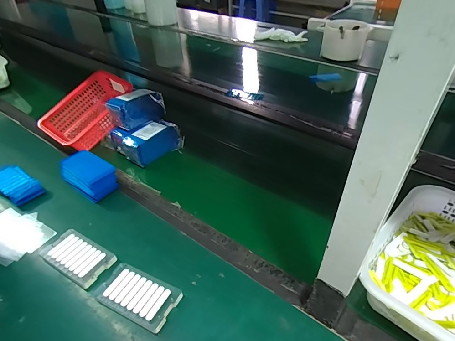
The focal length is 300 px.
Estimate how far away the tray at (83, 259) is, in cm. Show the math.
Endpoints: (48, 245), (97, 279)
Actual span ≈ 10.1 cm
Apparent span = √((97 − 48)² + (279 − 245)²) = 60 px
Distance = focal length × actual span ÷ apparent span = 300 × 10.1 ÷ 60 = 50.5 cm
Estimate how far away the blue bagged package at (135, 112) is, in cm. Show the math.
Endpoints: (111, 117), (163, 99)
Actual span ≈ 13.6 cm
Apparent span = √((163 − 111)² + (117 − 99)²) = 55 px
Distance = focal length × actual span ÷ apparent span = 300 × 13.6 ÷ 55 = 74.2 cm
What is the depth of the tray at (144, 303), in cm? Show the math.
Endpoints: (100, 285), (165, 321)
Actual span ≈ 11.4 cm
Apparent span = √((165 − 100)² + (321 − 285)²) = 74 px
Distance = focal length × actual span ÷ apparent span = 300 × 11.4 ÷ 74 = 46.2 cm
